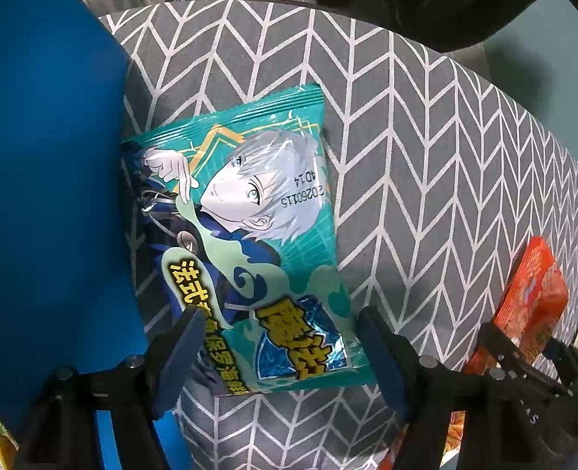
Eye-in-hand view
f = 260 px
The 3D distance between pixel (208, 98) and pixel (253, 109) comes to 2.7cm.
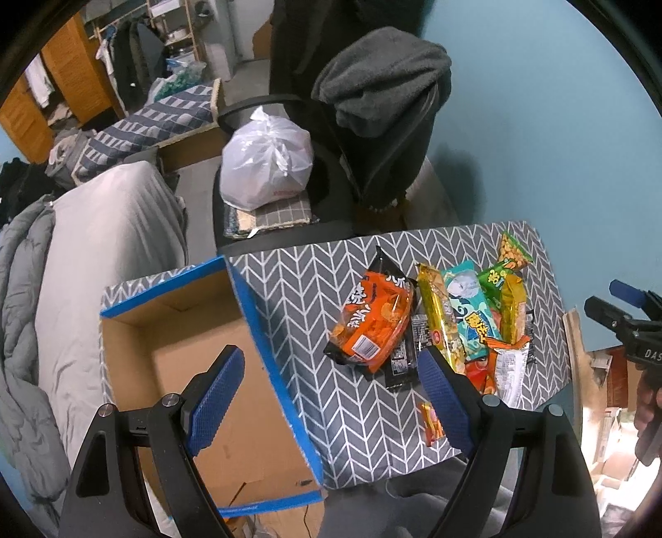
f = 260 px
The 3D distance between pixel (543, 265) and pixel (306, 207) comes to 60.4cm.
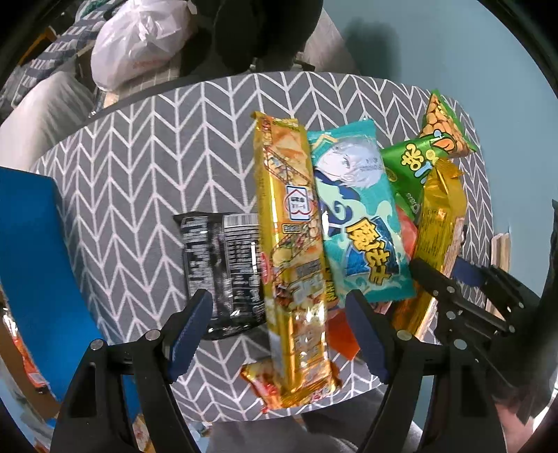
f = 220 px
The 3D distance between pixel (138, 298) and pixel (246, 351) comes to 11.7cm.
